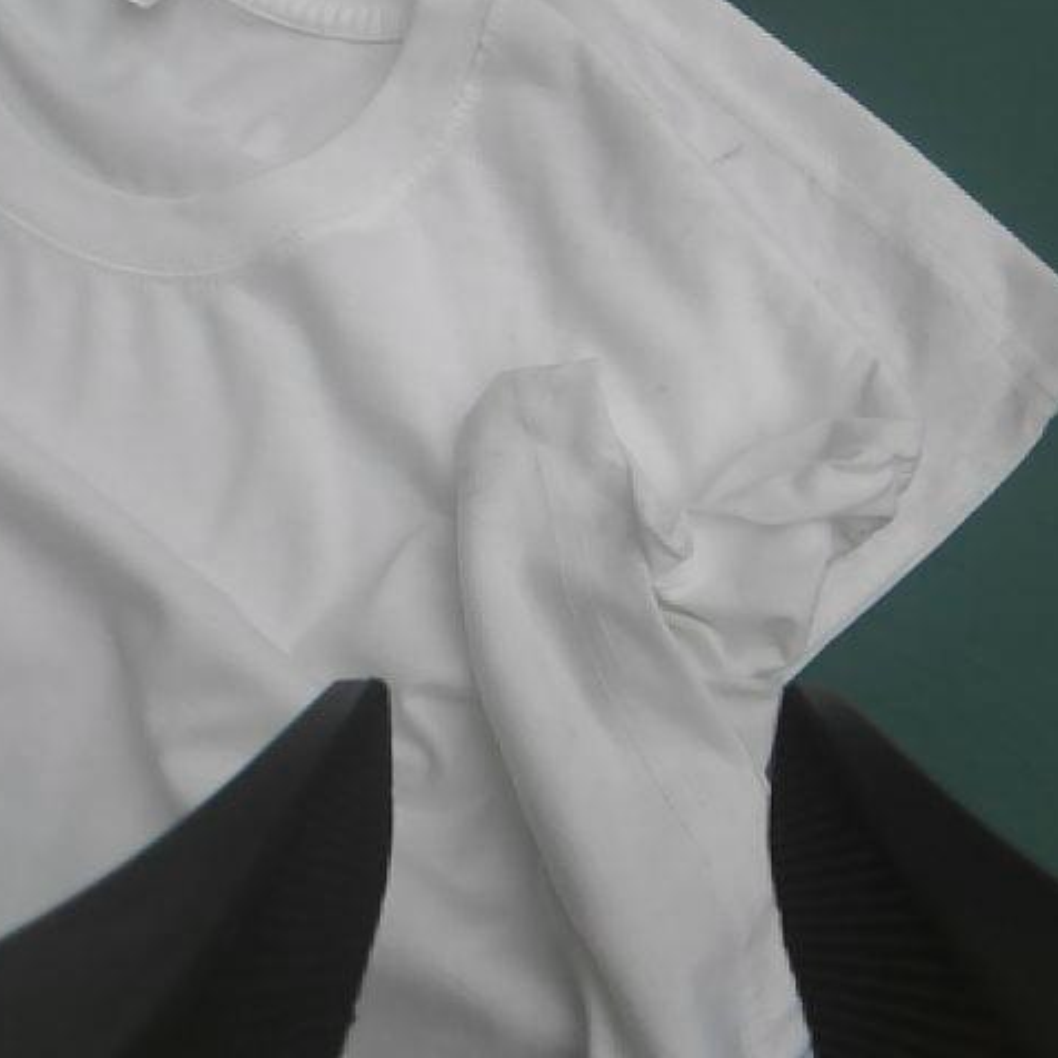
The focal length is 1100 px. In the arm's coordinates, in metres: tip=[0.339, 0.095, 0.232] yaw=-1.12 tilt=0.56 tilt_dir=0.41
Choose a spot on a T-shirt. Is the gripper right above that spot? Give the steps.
T-shirt: at (512, 356)
Where the gripper would land: (555, 723)
Gap right in the image ≈ -0.013 m
Gap up in the image ≈ 0.092 m
Image right, in the arm's axes = (cos(yaw), sin(yaw)) = (cos(-1.12), sin(-1.12)) = (0.436, -0.900)
Image up, in the arm's axes = (-sin(yaw), cos(yaw)) = (0.900, 0.436)
Move = gap right * image right + gap up * image up = -0.013 * (0.436, -0.900) + 0.092 * (0.900, 0.436) = (0.077, 0.052) m
Goal = tip + move = (0.339, 0.095) + (0.077, 0.052) = (0.416, 0.147) m
Distance to move = sqrt(0.077^2 + 0.052^2) = 0.093 m
Lined up (within 0.02 m)? 0.093 >= 0.02, so no
